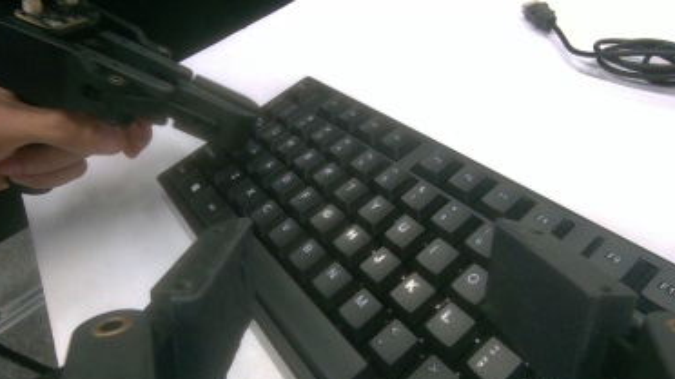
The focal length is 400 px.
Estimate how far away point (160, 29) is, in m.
0.450
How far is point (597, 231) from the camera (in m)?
0.154
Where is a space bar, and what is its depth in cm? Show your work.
Position in the image: (336, 365)
Edge pixels: (285, 337), (318, 308)
Size in the image = √((318 − 285)² + (337 − 308)²) = 44 px
Real size ≈ 1.7 cm
Distance from the camera = focal length × real size / size in the image = 400 × 1.7 / 44 = 15.5 cm
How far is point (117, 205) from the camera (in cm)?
26.8
